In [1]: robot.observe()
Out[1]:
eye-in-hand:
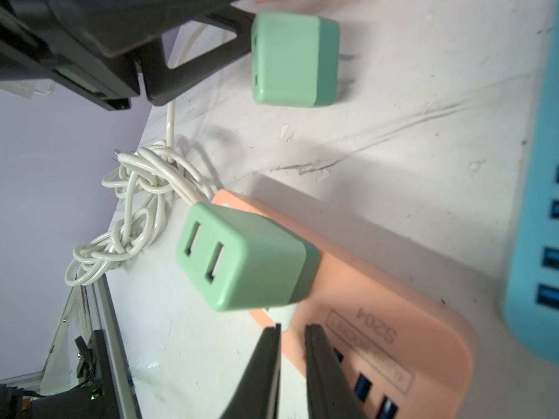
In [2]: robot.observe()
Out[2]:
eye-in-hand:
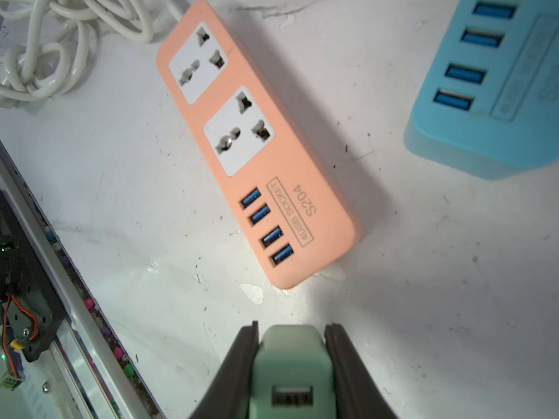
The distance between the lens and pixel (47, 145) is 27 cm.
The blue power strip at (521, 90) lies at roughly 8 cm from the camera.
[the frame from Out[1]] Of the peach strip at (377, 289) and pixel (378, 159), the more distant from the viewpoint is pixel (378, 159).
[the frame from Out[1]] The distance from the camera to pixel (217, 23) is 14 cm.
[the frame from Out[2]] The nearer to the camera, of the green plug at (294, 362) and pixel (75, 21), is the green plug at (294, 362).
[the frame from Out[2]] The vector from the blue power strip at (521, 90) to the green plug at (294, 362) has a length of 11 cm.
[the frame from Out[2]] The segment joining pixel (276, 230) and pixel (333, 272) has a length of 4 cm.
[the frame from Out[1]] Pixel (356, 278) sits 9 cm from the camera.
